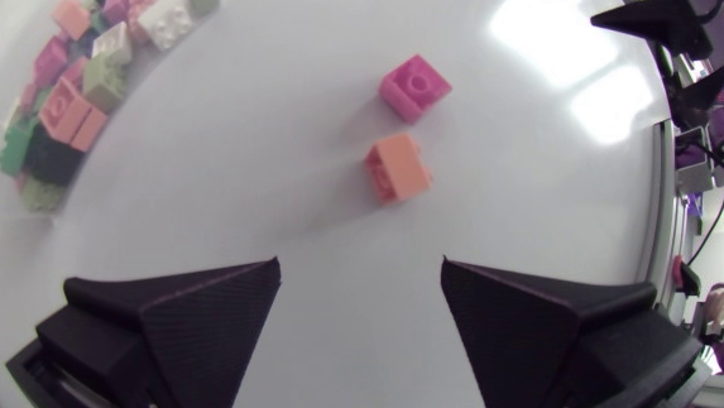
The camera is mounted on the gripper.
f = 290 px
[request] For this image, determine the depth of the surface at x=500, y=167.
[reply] About 0.183 metres from the camera.
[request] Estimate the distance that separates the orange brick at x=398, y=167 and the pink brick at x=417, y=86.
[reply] 0.061 metres
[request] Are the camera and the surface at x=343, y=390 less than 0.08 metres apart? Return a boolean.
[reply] False
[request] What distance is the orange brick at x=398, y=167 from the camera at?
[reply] It's 0.137 metres away.
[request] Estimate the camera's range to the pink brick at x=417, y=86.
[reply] Approximately 0.162 metres.
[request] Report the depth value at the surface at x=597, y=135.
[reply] Roughly 0.210 metres from the viewpoint.
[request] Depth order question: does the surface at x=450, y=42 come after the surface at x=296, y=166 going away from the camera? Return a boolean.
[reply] True
